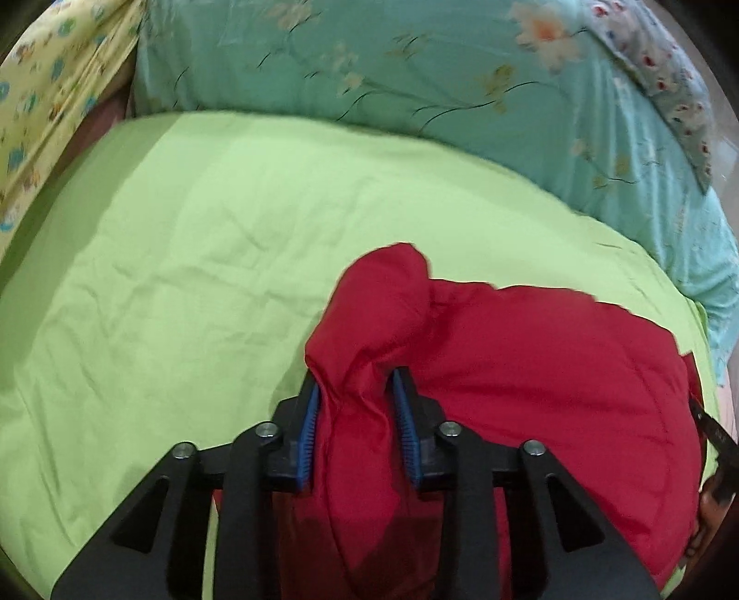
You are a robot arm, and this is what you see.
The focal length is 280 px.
* **distance camera to point (236, 200) (cm):** 23
* **range point (366, 382) to point (257, 181) (cm):** 23
* **the lime-green bed sheet at pixel (184, 276) camera range (cm):** 19
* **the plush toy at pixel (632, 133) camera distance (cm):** No plush toy in this image
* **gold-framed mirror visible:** False
* **the red quilted padded garment at pixel (530, 369) camera range (cm):** 10
